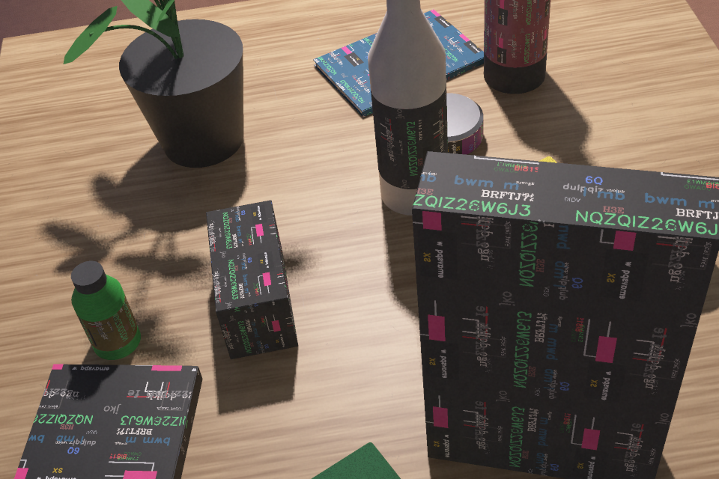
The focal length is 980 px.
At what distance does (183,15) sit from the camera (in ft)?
4.466

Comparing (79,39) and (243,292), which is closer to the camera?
(243,292)

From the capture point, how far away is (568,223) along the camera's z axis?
24.01 inches

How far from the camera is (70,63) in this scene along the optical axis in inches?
51.41

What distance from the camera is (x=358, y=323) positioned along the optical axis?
0.969 meters

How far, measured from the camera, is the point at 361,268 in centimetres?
101.8

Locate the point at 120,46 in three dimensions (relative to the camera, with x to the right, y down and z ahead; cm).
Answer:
(-32.4, -26.2, 132.3)

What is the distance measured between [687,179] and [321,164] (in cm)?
56.7

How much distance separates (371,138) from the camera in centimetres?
115.3

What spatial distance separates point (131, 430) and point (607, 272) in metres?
0.467

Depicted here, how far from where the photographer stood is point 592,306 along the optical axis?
26.03 inches

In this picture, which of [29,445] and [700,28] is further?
[700,28]

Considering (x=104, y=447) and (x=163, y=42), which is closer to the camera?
(x=104, y=447)

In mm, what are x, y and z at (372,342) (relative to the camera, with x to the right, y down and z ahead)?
(13, 100, 952)

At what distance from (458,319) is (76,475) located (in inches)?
15.08

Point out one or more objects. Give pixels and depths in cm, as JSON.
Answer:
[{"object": "box", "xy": [250, 280], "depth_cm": 91.8}]

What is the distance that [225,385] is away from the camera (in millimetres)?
932

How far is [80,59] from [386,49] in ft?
1.846
